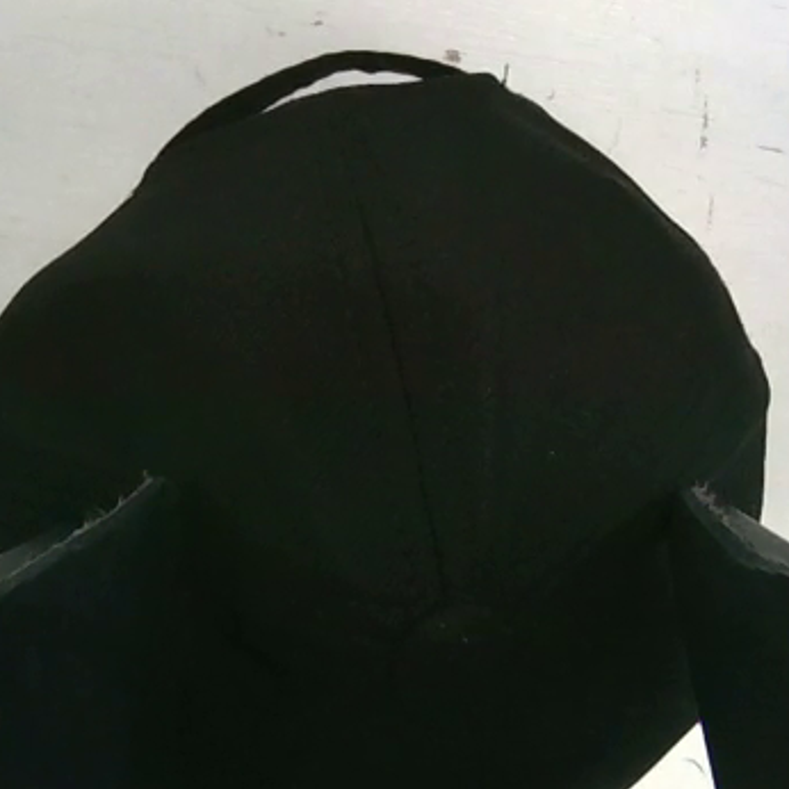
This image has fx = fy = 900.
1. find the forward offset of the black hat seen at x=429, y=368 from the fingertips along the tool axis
approx. 1.8 centimetres
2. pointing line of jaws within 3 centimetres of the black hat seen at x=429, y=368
yep
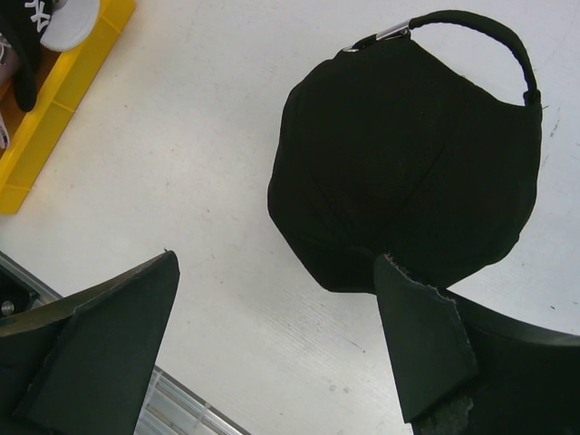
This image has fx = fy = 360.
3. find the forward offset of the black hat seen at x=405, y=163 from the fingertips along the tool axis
approx. 4.6 centimetres
